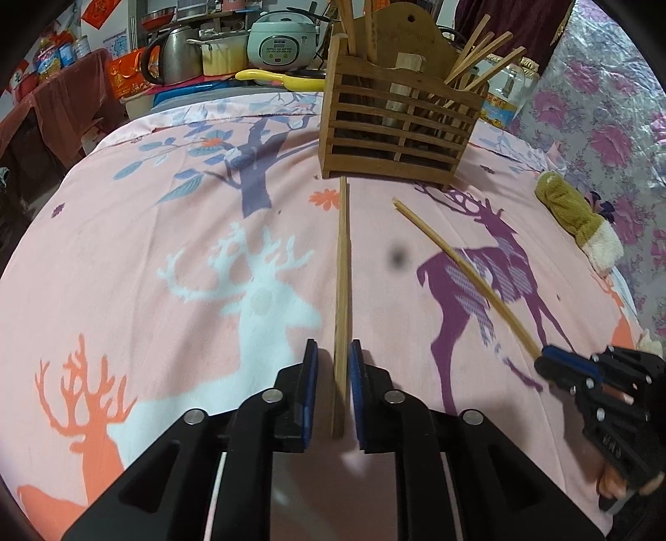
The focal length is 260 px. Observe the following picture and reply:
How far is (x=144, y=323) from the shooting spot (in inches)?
4.62

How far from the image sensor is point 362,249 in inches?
6.89

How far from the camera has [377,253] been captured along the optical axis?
0.17 metres

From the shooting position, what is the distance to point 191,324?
0.12 metres

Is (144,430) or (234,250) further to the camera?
(234,250)

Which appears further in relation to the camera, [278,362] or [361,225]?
[361,225]

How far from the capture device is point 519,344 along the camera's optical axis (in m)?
0.15

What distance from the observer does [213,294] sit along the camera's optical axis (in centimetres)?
13.6

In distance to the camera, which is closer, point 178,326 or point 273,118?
point 178,326

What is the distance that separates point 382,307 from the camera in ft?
0.49

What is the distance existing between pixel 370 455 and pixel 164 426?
3.98 inches

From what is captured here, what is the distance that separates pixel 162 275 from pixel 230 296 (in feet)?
0.17

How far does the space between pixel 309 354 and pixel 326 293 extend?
0.05 meters

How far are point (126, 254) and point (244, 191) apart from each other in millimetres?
108

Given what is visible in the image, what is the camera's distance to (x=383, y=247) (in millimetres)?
179

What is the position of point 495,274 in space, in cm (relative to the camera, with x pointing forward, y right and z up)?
(18.3, 13.4, 0.8)

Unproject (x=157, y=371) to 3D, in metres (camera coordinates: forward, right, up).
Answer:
(0.105, -0.093, -0.046)

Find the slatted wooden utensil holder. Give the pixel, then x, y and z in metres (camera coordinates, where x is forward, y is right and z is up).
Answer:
[396,124], at (0.191, 0.055, 0.141)
